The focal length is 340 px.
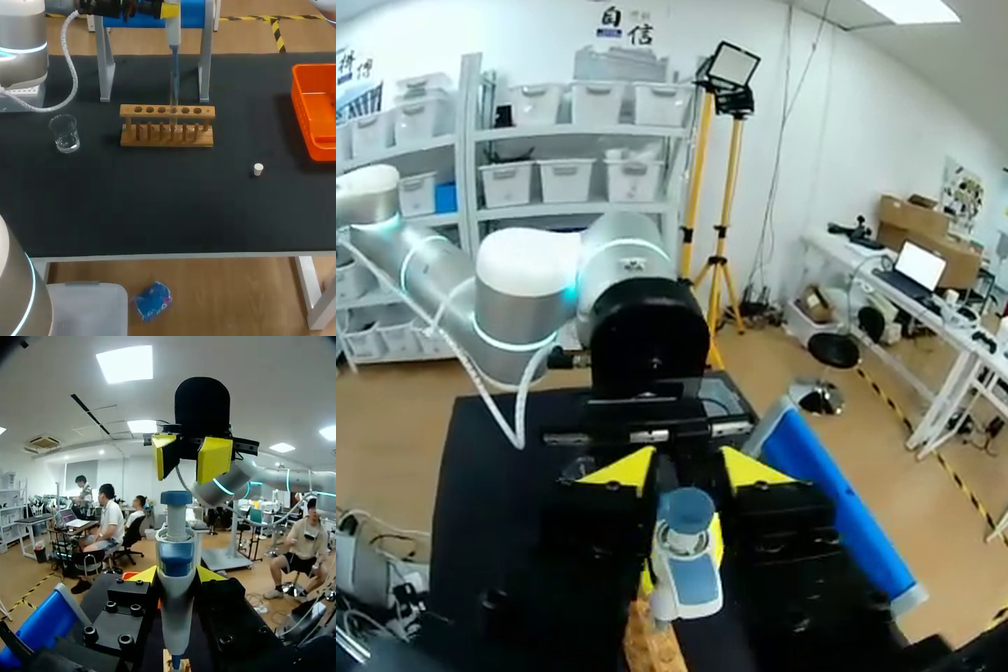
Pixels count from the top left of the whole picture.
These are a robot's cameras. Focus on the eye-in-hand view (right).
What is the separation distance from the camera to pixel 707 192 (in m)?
2.26

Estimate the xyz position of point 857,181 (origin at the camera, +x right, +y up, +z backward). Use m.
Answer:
(1.643, 1.380, -2.519)

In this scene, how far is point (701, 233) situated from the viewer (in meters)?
2.42

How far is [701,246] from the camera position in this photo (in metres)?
2.47

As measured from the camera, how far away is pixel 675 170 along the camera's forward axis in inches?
75.55

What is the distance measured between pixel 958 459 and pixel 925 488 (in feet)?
1.40

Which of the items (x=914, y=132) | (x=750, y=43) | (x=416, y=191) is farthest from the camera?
(x=914, y=132)

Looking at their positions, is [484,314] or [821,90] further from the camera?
[821,90]

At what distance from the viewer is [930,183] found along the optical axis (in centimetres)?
270.3

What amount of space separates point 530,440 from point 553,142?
180.6cm

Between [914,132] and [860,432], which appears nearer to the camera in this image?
[860,432]

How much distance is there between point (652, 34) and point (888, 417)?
2908 millimetres

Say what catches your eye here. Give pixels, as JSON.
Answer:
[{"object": "rack", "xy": [657, 671]}]

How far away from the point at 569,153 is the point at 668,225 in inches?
32.09

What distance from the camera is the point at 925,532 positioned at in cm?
110.3

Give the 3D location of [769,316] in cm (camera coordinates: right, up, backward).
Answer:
(80.7, 16.1, -276.8)

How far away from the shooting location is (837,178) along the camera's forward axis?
2465 millimetres

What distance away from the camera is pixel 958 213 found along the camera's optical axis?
3021mm
